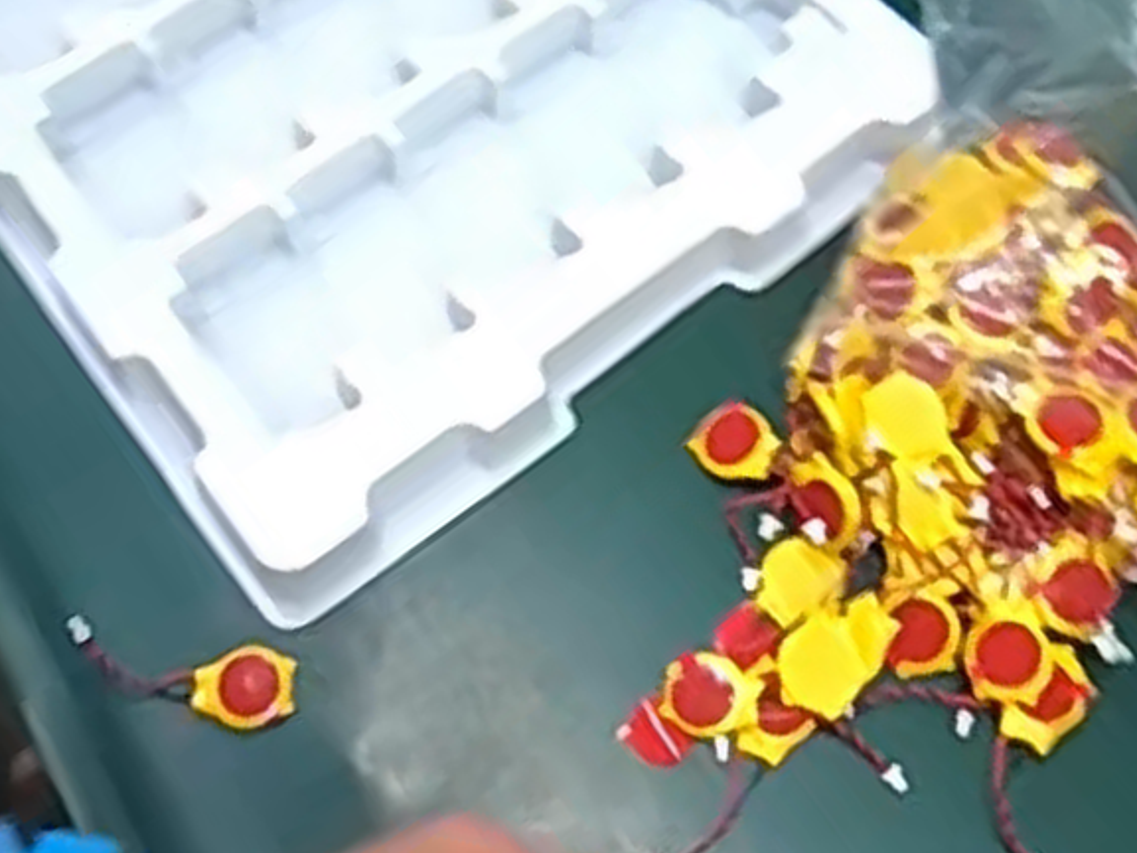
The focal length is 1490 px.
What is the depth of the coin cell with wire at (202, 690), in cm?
37.4
